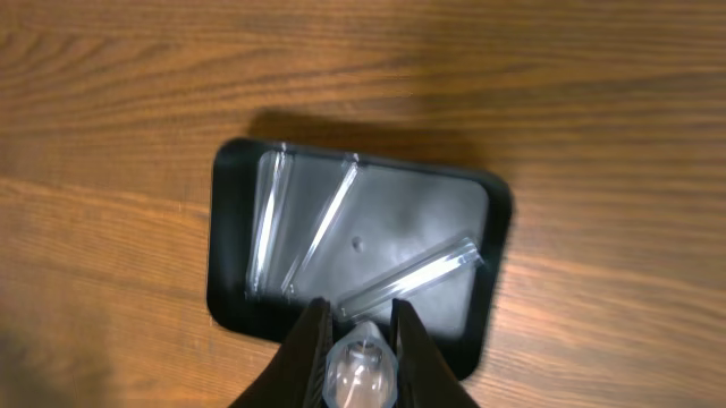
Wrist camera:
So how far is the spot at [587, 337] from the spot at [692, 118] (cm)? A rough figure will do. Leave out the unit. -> 15
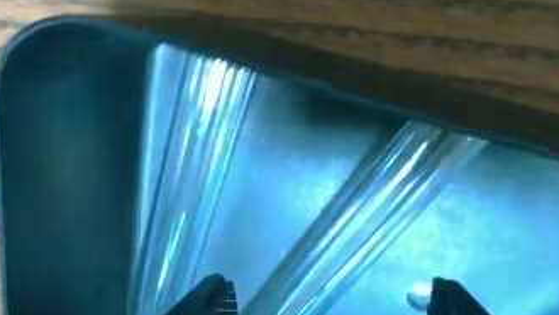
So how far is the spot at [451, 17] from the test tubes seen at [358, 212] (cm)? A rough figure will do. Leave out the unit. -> 6
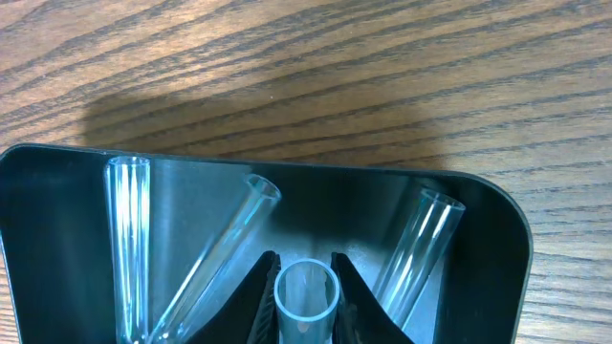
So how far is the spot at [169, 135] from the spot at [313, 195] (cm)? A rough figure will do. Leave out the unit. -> 7
